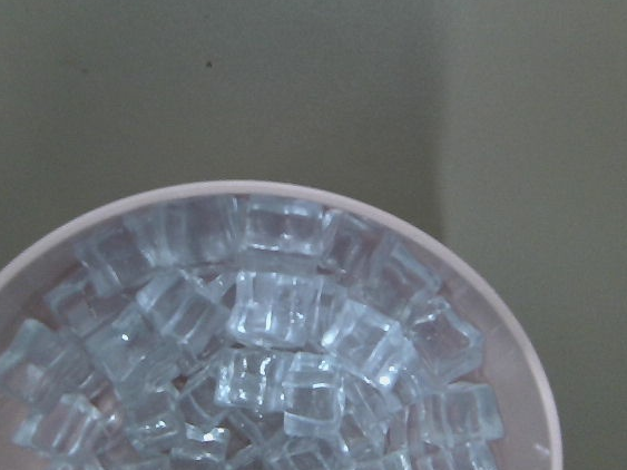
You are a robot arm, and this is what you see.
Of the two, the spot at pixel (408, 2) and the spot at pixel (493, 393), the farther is the spot at pixel (408, 2).
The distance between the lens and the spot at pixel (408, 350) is 20 cm.
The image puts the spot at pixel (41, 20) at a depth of 22 cm.
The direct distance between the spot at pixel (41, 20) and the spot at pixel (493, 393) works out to 24 cm.
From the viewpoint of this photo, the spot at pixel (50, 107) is 22 cm away.
